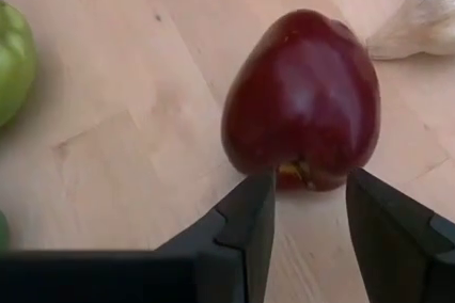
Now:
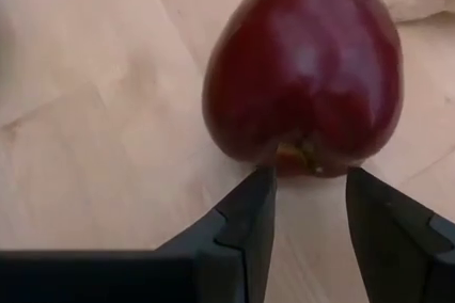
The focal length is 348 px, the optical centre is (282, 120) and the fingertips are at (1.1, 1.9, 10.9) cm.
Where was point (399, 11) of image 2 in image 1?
[384, 51]
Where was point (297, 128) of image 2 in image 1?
[294, 151]
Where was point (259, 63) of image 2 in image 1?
[266, 103]
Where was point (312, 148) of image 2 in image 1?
[307, 168]
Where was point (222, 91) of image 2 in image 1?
[237, 122]
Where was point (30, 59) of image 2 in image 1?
[77, 91]
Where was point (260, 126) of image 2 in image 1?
[265, 150]
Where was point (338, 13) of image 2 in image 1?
[328, 60]
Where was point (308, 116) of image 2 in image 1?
[303, 142]
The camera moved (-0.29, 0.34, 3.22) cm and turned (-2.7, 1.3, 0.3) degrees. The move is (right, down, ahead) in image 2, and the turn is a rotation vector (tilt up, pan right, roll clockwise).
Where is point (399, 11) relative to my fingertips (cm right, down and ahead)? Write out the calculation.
Match in image 1: (384, 51)
Lens distortion: small
Without the rotation = (384, 51) rotated by (2.7, -1.3, -0.3) degrees = (376, 34)
Shift in x = 376 - 399 = -23 px
Pixels from centre = 376 - 282 = 94 px
Depth = (focal length * move right - pixels from centre * move ahead) / shift = (348 * (-0.29) - 94 * 3.22) / (-23) = (-100.92 - 302.68) / (-23) = -403.6 / (-23) = 17.5 cm
Right of the camera = (x - centre x) * depth / focal length = (399 - 282) * 17.5 / 348 = 5.9 cm
Down from the camera = (y - centre y) * depth / focal length = (11 - 120) * 17.5 / 348 = -5.5 cm
From the fingertips = (right, down, depth) - fingertips = (5.9, -5.5, 17.5) - (1.1, 1.9, 10.9) = (4.8, -7.4, 6.6) cm
Would the fingertips close on that exact spot? no
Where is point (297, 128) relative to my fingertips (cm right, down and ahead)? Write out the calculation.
Match in image 1: (294, 151)
Lens distortion: small
Without the rotation = (294, 151) rotated by (2.7, -1.3, -0.3) degrees = (286, 134)
Shift in x = 286 - 297 = -11 px
Pixels from centre = 286 - 282 = 4 px
Depth = (focal length * move right - pixels from centre * move ahead) / shift = (348 * (-0.29) - 4 * 3.22) / (-11) = (-100.92 - 12.88) / (-11) = -113.8 / (-11) = 10.3 cm
Right of the camera = (x - centre x) * depth / focal length = (297 - 282) * 10.3 / 348 = 0.4 cm
Down from the camera = (y - centre y) * depth / focal length = (128 - 120) * 10.3 / 348 = 0.2 cm
From the fingertips = (right, down, depth) - fingertips = (0.4, 0.2, 10.3) - (1.1, 1.9, 10.9) = (-0.7, -1.7, -0.6) cm
Would the fingertips close on that exact spot? maybe
